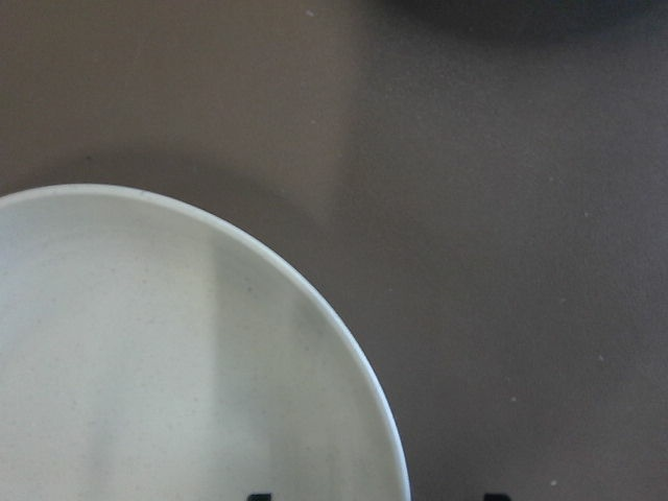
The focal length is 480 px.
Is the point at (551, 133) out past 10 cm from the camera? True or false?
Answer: true
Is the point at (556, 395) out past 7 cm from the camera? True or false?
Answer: true
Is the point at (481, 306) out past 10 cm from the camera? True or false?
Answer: true
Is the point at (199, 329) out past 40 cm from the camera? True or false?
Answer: false
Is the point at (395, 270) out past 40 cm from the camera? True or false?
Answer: false
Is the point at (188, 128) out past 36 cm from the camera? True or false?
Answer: false
